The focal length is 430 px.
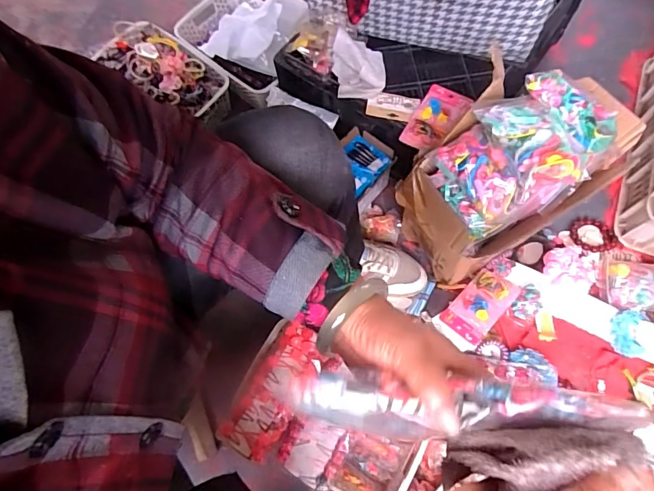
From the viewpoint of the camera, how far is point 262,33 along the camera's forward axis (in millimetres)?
936

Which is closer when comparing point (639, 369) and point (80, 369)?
point (80, 369)

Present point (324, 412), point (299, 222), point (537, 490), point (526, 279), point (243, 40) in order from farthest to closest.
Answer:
point (243, 40)
point (526, 279)
point (299, 222)
point (324, 412)
point (537, 490)

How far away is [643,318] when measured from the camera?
78.0 centimetres

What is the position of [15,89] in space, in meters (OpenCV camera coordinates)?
(-0.149, -0.075, 0.206)

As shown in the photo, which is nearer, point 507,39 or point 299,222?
point 299,222

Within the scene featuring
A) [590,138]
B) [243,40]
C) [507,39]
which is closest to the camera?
[590,138]

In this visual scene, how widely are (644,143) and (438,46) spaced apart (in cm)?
46.4

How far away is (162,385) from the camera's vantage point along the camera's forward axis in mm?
329

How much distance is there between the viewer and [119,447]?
26.3cm

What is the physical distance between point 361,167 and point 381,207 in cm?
12.9

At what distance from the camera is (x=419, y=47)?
2.657ft

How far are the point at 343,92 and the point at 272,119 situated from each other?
0.397m

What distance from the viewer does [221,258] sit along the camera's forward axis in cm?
33.8

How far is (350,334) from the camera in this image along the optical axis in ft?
1.034

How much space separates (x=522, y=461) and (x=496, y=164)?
17.32 inches

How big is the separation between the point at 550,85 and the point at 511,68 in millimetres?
225

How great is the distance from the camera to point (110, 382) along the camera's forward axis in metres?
0.264

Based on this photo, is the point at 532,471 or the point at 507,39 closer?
the point at 532,471

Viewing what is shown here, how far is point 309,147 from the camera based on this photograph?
0.410 m

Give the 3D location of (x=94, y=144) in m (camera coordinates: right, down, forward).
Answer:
(-0.142, -0.062, 0.263)

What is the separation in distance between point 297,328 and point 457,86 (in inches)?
20.65

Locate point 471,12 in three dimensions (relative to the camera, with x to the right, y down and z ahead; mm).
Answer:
(230, -371, 685)
